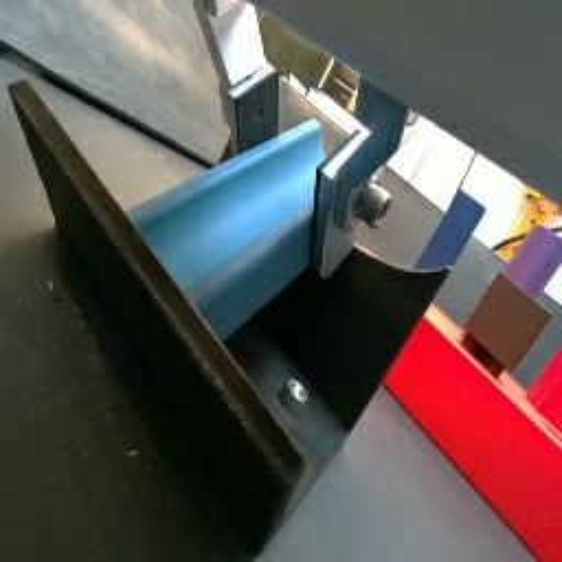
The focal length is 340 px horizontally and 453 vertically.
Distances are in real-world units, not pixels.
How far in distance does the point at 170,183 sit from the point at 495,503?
11.46 inches

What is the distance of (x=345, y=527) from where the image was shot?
119mm

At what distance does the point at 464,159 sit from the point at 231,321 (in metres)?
0.637

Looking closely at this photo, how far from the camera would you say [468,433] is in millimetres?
231

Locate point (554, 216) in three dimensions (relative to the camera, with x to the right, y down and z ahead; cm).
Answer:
(43.4, -7.5, 52.6)

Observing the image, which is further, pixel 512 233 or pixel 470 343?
pixel 512 233

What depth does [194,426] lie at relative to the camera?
8.9 centimetres

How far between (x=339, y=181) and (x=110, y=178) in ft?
0.510

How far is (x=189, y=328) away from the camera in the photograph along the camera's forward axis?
7.2 centimetres

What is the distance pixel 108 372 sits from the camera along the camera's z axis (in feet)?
0.328

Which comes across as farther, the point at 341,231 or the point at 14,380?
the point at 341,231

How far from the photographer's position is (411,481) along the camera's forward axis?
0.576 feet

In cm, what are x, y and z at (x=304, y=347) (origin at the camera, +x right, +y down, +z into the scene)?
(1.4, 2.4, 16.3)

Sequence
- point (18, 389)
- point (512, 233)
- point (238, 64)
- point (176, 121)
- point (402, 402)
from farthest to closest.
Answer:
1. point (512, 233)
2. point (176, 121)
3. point (402, 402)
4. point (238, 64)
5. point (18, 389)

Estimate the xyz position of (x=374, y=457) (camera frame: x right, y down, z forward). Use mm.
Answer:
(49, 66, 168)

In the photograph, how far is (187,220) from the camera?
11.6 cm

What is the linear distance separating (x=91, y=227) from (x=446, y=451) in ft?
0.800

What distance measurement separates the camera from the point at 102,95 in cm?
29.6

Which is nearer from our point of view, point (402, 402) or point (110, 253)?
point (110, 253)

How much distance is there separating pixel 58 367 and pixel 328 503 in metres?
0.093

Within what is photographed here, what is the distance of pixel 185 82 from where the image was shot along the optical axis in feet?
1.316

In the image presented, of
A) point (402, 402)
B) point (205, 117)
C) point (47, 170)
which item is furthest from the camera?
point (205, 117)

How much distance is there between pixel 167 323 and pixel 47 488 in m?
0.034
